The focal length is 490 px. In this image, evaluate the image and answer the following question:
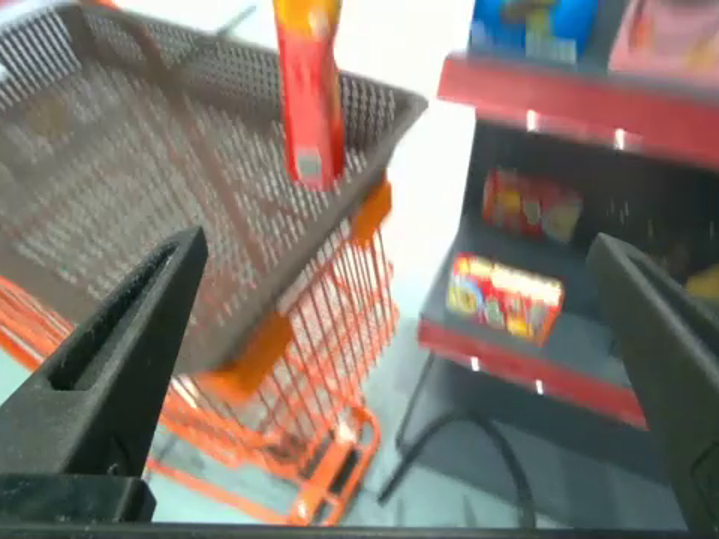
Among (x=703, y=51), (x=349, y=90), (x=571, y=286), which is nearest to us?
(x=703, y=51)

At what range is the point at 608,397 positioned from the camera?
0.633 metres

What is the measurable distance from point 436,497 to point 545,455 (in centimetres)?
21.7

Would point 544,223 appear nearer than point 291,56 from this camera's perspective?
No

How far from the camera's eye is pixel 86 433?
0.233 ft

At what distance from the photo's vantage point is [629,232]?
2.323ft

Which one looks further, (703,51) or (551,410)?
(551,410)

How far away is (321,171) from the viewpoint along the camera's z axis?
45.2 centimetres

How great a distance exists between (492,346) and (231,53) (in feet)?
1.539

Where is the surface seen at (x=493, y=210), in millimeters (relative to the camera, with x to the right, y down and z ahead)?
(204, -90, 756)

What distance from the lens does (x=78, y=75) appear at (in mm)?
601

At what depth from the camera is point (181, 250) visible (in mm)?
112

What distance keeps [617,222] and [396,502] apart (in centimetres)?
61.9

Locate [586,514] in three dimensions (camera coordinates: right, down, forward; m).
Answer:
(0.395, 0.426, 0.851)

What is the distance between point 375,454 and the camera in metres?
0.949

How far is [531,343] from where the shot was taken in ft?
2.145

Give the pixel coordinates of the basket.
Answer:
[57,165]

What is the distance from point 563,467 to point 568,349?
368 millimetres
